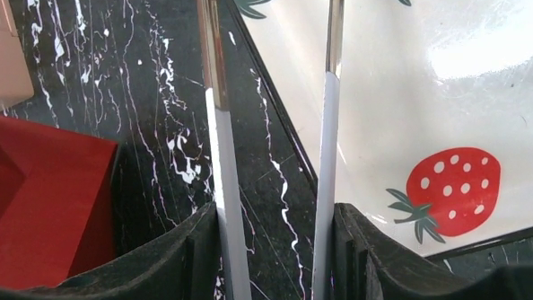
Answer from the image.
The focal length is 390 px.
Query: After spinning the image half a turn, is the strawberry-printed plate located at column 508, row 136 on the right-hand side?
Result: no
Query: Would tapping the strawberry-printed plate located at column 508, row 136 from the right move it closer to the middle of the image?
Result: yes
